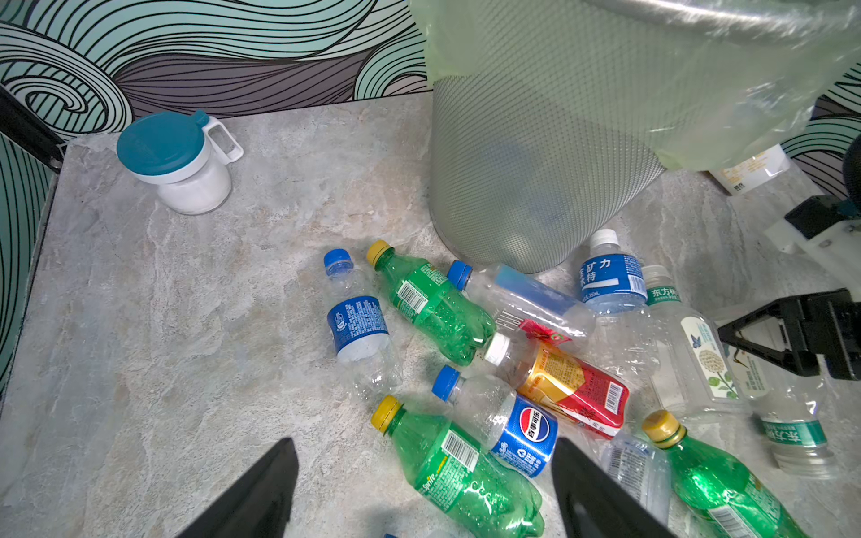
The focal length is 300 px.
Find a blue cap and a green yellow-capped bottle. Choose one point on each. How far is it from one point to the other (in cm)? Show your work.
Blue cap: pixel (446, 379), depth ~ 29.7 cm
Green yellow-capped bottle: pixel (715, 484), depth ~ 26.2 cm
Offset in the image plane ~ 24.4 cm
Depth offset = 29.7 - 26.2 = 3.5 cm
Distance = sqrt(offset in the image plane**2 + depth offset**2) = sqrt(24.4**2 + 3.5**2) = 24.6 cm
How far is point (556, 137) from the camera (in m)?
0.200
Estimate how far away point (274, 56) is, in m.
0.441
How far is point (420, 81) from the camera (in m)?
0.536
